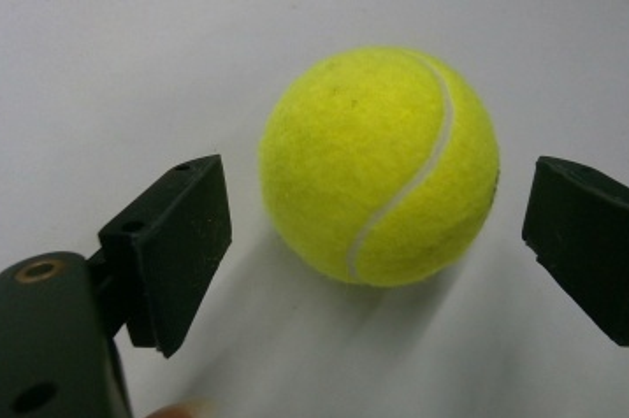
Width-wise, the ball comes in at six centimetres.
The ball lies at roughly eight centimetres from the camera.
